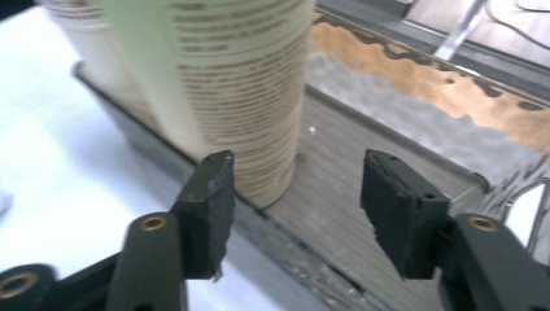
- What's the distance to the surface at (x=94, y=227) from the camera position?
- 197 mm.
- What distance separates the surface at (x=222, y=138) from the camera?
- 122 mm.
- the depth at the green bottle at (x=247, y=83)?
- 100 mm.
